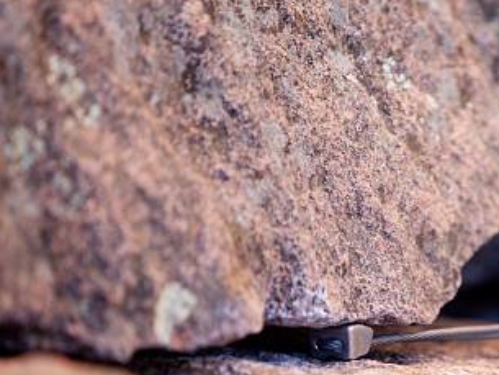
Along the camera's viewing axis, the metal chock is 426 mm out.
